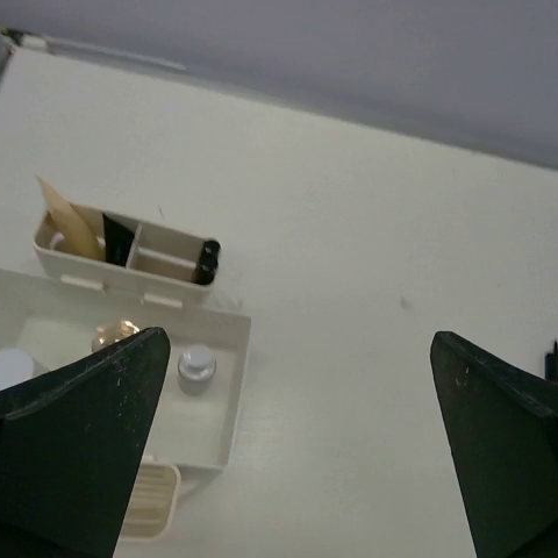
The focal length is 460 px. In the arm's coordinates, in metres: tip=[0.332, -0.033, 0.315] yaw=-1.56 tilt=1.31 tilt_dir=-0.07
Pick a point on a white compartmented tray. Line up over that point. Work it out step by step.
White compartmented tray: at (43, 316)
Spot straight below the gripper: (216, 431)
Gap right in the image ≈ -0.161 m
Gap up in the image ≈ 0.093 m
Image right, in the arm's axes = (cos(yaw), sin(yaw)) = (cos(-1.56), sin(-1.56)) = (0.011, -1.000)
Image up, in the arm's axes = (-sin(yaw), cos(yaw)) = (1.000, 0.011)
Move = gap right × image right + gap up × image up = -0.161 × (0.011, -1.000) + 0.093 × (1.000, 0.011) = (0.091, 0.162) m
Goal = tip + move = (0.332, -0.033) + (0.091, 0.162) = (0.423, 0.129) m
Distance to move = √(0.091² + 0.162²) = 0.186 m
Lined up to begin with (within 0.02 m)? 0.186 ≥ 0.02, so no
